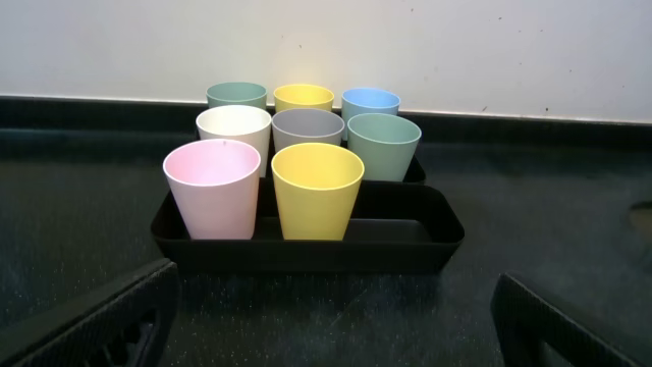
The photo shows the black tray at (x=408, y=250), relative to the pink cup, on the right.
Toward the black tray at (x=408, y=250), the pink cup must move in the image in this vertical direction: down.
